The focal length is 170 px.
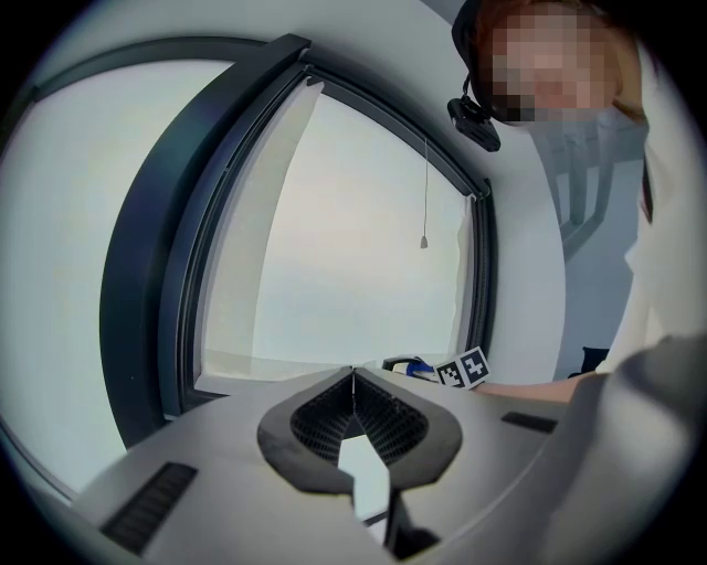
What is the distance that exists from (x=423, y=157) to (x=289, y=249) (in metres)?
0.587

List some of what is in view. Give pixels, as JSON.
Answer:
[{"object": "pull cord", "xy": [424, 243]}]

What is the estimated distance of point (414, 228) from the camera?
460 mm

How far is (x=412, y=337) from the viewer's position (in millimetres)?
451

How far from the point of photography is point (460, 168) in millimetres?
475

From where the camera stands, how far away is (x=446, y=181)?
56.7 cm

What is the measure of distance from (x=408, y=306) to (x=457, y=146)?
2.216 ft

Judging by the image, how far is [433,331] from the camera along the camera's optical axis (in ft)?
1.638

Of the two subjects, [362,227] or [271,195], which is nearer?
[271,195]

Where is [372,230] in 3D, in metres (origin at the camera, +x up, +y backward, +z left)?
(0.130, -0.389, -0.050)

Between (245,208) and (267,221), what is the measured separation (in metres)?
0.049

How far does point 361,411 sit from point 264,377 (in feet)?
0.878

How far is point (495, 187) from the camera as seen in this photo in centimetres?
56.1

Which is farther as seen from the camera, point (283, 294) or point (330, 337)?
point (330, 337)

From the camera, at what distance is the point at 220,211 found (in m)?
0.200

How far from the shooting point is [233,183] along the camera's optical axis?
208mm

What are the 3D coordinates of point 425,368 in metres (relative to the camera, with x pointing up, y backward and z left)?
(-0.224, -0.395, -0.196)

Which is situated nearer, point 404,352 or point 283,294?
point 283,294
